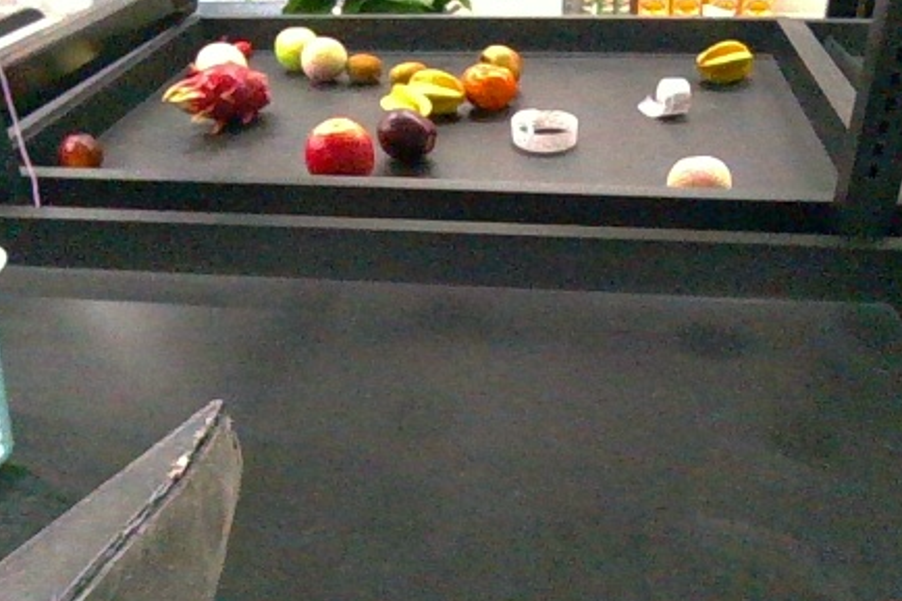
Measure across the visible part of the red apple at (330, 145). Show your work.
Real span ~ 8.8 cm
Edge pixels: (306, 144), (372, 147)
Span in the image = sqrt((372 - 306)**2 + (147 - 144)**2) = 66 px
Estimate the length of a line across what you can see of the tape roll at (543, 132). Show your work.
Real span ~ 9.5 cm
Edge pixels: (512, 131), (576, 131)
Span in the image = 576 - 512 = 64 px
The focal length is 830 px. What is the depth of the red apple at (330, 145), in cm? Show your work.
Distance from the camera = focal length * real span / span in the image = 830 * 8.8 / 66 = 110.7 cm
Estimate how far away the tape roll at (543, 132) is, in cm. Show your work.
Distance from the camera = focal length * real span / span in the image = 830 * 9.5 / 64 = 123.2 cm
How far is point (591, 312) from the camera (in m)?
0.869
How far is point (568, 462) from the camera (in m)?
0.694
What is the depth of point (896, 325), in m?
0.838
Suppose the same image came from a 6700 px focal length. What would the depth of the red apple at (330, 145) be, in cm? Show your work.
Distance from the camera = focal length * real span / span in the image = 6700 * 8.8 / 66 = 893.3 cm
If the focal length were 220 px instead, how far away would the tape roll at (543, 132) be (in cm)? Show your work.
Distance from the camera = focal length * real span / span in the image = 220 * 9.5 / 64 = 32.7 cm
